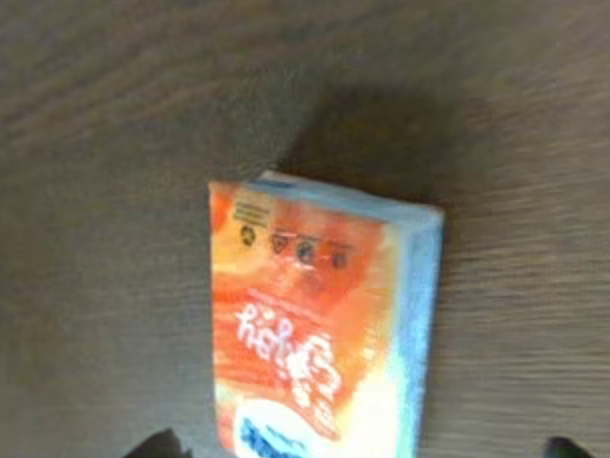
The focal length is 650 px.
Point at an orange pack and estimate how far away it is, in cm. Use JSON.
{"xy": [327, 251], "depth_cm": 13.5}
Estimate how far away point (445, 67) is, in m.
0.145
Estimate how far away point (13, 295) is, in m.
0.259
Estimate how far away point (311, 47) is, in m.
0.161
